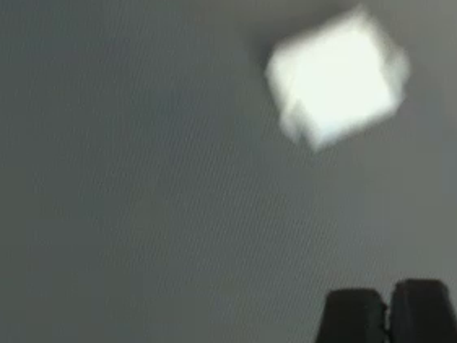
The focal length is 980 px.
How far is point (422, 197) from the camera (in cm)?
25.8
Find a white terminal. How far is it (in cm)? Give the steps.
Position in the image: (335, 77)
Endpoints: (278, 105), (401, 49)
Size in the image = √((401 - 278)² + (105 - 49)²) = 135 px
Physical size ≈ 3.4 cm
Depth = focal length × physical size / size in the image = 980 × 3.4 / 135 = 24.7 cm
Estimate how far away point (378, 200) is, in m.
0.258
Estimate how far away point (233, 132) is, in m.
0.249
